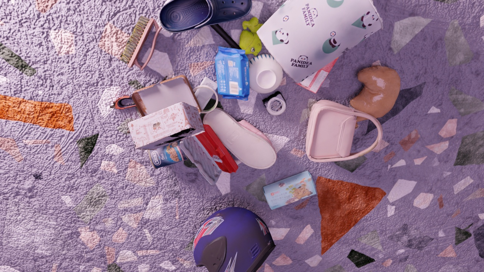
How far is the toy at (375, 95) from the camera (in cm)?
109.4
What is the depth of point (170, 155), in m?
1.061
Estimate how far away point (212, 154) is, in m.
1.047
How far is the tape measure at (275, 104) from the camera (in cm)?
108.7
